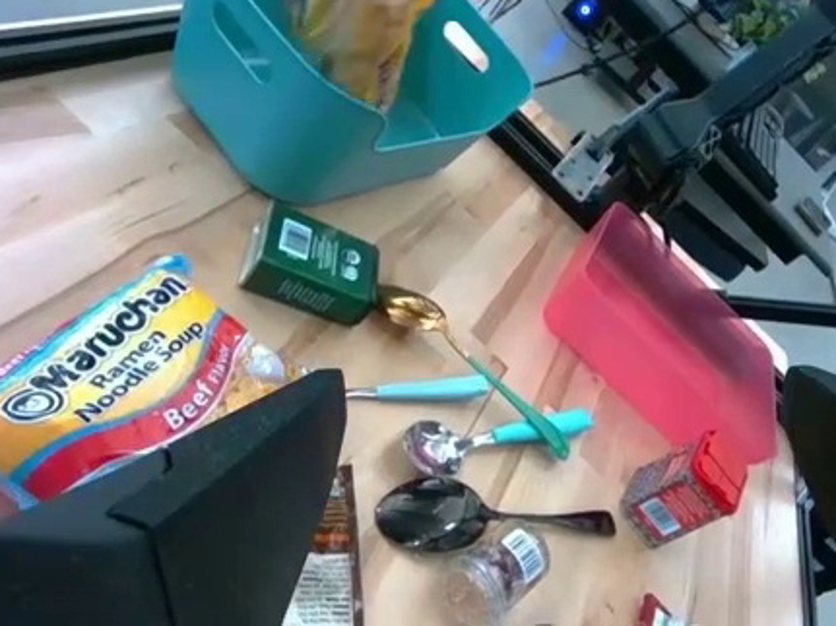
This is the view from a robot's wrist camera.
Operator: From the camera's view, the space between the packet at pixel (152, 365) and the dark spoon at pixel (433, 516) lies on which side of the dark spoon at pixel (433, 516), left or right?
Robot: Left.
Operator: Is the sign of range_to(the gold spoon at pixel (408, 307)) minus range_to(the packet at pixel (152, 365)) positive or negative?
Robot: Positive.
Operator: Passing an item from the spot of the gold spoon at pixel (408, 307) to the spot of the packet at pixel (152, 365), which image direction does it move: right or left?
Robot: Left.
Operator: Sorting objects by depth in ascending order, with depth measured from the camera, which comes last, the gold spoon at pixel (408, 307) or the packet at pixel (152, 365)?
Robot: The gold spoon.
